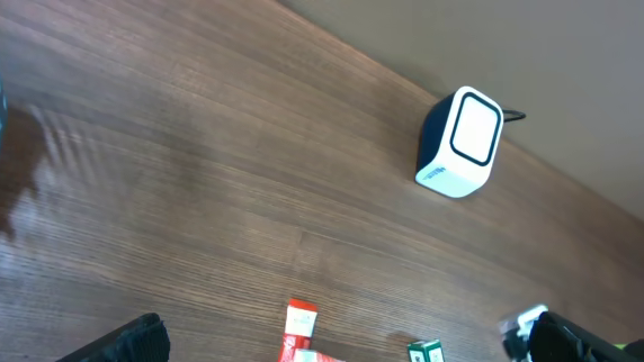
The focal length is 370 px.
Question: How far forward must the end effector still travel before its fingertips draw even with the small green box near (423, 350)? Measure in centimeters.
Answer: About 21.9 cm.

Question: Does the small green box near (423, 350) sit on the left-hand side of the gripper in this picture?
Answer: No.

